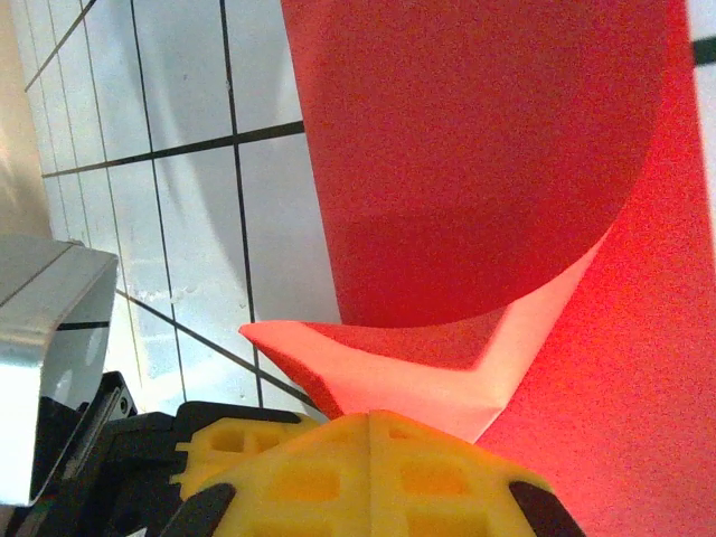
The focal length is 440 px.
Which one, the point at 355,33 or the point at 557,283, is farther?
the point at 355,33

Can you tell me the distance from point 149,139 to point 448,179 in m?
0.21

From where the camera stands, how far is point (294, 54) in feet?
0.46

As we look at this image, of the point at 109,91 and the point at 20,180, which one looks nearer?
the point at 109,91

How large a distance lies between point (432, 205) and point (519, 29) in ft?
0.14

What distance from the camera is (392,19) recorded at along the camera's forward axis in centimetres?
10.9

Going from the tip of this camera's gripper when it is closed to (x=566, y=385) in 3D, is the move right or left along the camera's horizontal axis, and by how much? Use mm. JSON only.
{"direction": "right", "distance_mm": 42}

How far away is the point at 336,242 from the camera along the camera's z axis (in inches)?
5.55

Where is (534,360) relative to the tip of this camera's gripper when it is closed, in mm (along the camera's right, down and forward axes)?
(37, -15, 4)

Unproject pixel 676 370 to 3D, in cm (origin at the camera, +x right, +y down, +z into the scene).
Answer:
(5.6, 1.7, 7.7)

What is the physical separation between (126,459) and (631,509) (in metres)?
0.12

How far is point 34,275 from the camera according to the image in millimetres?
91

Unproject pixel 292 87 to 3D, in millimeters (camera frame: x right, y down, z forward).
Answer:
(-21, -60, 144)

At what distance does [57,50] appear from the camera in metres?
0.37

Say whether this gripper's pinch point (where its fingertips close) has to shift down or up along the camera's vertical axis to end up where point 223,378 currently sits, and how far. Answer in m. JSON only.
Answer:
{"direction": "down", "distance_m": 0.020}

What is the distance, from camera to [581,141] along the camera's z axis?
8.2 cm

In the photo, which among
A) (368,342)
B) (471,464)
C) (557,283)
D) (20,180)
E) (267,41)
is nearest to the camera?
(471,464)

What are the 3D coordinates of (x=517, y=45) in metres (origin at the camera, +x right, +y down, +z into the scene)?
(0.032, -0.046, 0.088)

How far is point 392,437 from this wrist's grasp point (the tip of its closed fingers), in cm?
1.7

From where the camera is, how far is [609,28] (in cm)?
7.6

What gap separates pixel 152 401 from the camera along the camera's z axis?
0.34 m

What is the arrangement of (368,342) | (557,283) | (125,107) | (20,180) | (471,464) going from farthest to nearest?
(20,180) > (125,107) > (368,342) > (557,283) > (471,464)

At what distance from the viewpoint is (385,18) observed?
0.11 metres

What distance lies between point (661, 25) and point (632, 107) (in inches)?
0.49

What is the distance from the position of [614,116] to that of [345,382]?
0.258 feet

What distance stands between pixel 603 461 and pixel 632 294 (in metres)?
0.04

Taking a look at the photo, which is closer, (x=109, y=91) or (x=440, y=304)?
(x=440, y=304)
